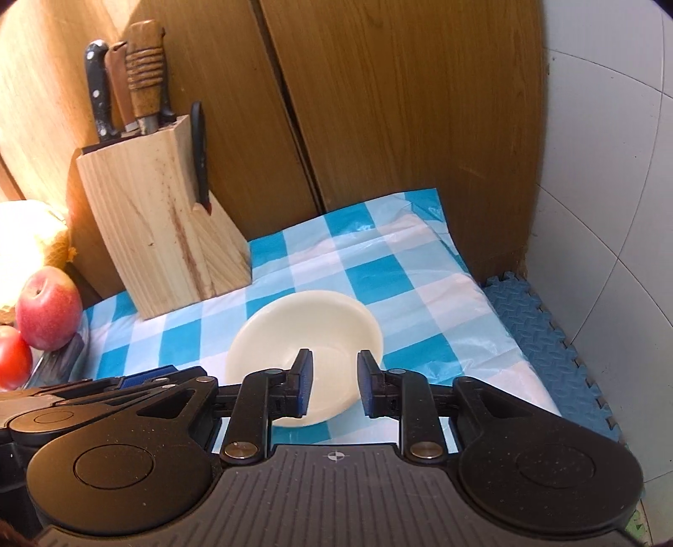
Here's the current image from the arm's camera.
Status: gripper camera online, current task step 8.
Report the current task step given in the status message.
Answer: The current task step is 8.
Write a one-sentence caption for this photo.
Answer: A robot gripper faces a pale bowl on a blue and white checked cloth, with a knife block and fruit nearby.
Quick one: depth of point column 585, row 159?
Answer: 0.315 meters.
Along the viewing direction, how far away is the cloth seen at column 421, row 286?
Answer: 0.291 meters.
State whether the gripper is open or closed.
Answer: Open
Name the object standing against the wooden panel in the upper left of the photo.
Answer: Wooden knife block
